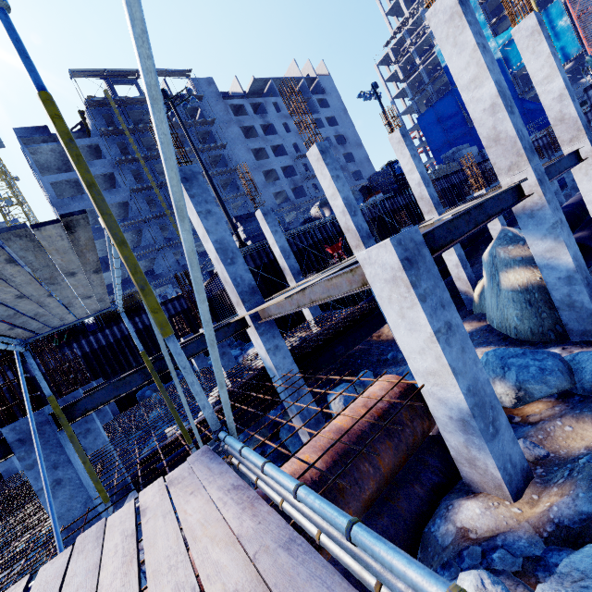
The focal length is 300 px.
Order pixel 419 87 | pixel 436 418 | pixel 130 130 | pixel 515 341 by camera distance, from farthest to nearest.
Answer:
1. pixel 419 87
2. pixel 130 130
3. pixel 515 341
4. pixel 436 418

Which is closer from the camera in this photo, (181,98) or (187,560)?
(187,560)

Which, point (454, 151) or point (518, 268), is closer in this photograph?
point (518, 268)

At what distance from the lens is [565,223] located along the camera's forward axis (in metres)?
6.45

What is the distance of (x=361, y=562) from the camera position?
3.14 ft

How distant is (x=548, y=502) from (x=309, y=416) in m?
5.36

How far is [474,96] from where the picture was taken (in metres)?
6.36

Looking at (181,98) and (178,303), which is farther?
(178,303)

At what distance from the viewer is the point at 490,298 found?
32.8 ft

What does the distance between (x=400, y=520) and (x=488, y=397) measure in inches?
83.2

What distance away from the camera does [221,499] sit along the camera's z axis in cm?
155

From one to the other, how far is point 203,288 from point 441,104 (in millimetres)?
72541

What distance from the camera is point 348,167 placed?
59.8 m

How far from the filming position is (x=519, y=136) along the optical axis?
6.13 meters

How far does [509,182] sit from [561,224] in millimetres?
1372

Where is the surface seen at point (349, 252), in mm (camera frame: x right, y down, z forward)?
(4105, -3391, 22844)

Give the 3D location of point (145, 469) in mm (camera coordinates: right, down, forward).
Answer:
(-4289, 4948, 8445)

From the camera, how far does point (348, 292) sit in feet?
15.7

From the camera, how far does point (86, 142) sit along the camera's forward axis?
37.1m

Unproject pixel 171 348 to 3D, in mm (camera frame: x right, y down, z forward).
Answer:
(-964, 405, 2293)

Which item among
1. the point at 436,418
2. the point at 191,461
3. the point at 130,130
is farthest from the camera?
the point at 130,130

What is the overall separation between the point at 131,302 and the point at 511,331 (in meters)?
23.9

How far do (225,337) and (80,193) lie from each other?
4489cm
